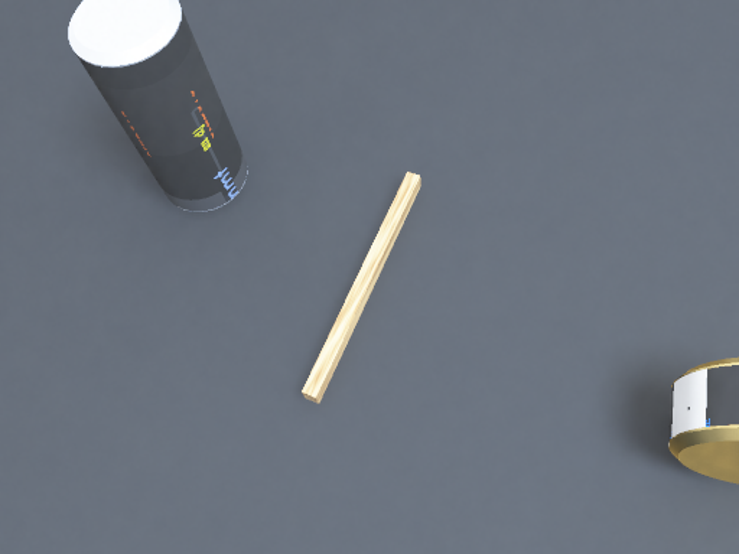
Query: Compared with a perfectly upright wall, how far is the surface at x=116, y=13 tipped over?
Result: About 90 deg
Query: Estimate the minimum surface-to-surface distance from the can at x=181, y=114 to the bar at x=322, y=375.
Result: About 3.6 inches
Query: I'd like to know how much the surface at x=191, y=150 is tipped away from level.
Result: About 90 deg
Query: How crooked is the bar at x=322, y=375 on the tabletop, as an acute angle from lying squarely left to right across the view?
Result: About 66 deg
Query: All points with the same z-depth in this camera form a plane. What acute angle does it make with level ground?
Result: About 27 deg
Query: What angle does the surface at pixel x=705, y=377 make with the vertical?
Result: About 31 deg
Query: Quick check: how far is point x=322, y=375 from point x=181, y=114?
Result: About 5.9 inches
